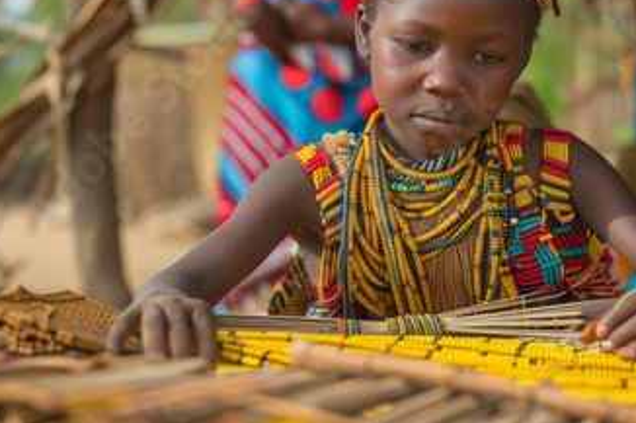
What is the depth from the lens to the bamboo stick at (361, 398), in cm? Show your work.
Opposite edges: (290, 399), (416, 387)
True span across the line of sight ≈ 13.0 cm
Apparent span = √((416 − 290)² + (399 − 387)²) = 127 px
Focal length ≈ 1290 px
Distance from the camera = focal length × true span ÷ apparent span = 1290 × 13.0 ÷ 127 = 132.0 cm
